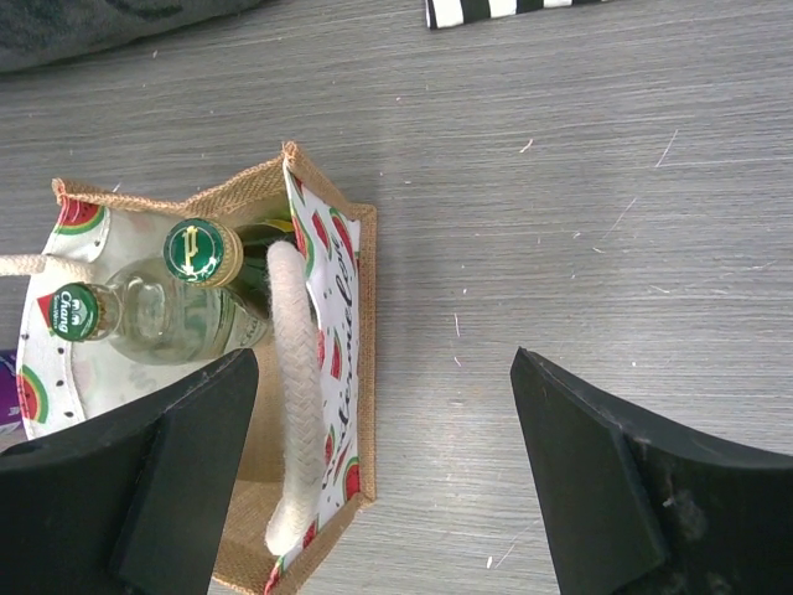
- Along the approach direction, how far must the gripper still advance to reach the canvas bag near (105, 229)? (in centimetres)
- Approximately 12.2 cm.
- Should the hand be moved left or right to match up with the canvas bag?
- Left.
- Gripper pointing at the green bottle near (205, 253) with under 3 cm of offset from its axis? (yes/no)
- No.
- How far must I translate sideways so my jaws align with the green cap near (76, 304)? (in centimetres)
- Left by 13.9 cm.
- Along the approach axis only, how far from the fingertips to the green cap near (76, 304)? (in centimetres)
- Approximately 5.7 cm.
